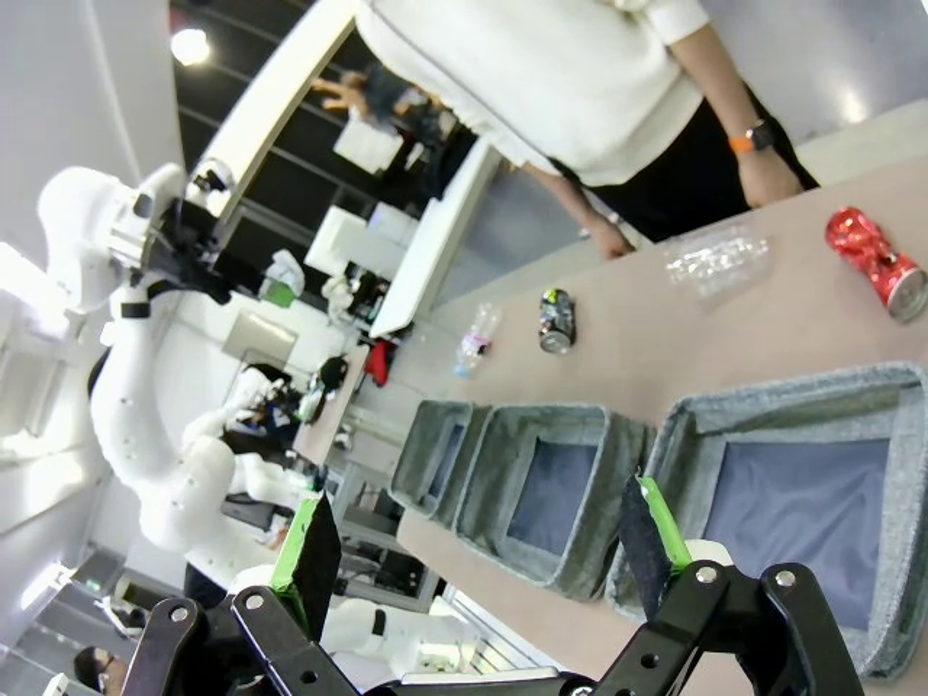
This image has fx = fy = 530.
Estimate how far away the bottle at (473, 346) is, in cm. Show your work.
Physical span ≈ 17.1 cm
Edge pixels: (459, 376), (493, 307)
Span in the image = √((493 − 459)² + (376 − 307)²) = 77 px
Depth = focal length × physical span ÷ span in the image = 530 × 17.1 ÷ 77 = 117.7 cm
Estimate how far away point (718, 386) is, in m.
0.543
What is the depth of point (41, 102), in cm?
161.0
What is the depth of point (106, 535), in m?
4.744
